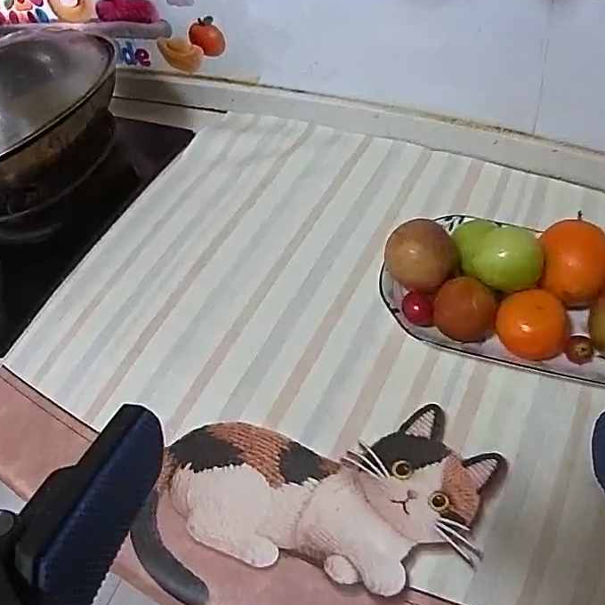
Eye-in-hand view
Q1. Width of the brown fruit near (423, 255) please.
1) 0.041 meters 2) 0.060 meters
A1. 2) 0.060 meters

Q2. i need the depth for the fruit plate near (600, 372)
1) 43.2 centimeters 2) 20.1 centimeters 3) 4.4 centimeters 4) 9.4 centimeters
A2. 1) 43.2 centimeters

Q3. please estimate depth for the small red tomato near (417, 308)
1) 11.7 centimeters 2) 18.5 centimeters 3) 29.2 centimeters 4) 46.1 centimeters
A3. 4) 46.1 centimeters

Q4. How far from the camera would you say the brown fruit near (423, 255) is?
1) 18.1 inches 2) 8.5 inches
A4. 1) 18.1 inches

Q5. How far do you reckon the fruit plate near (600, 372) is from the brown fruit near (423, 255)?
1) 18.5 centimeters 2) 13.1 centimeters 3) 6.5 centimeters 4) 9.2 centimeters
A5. 1) 18.5 centimeters

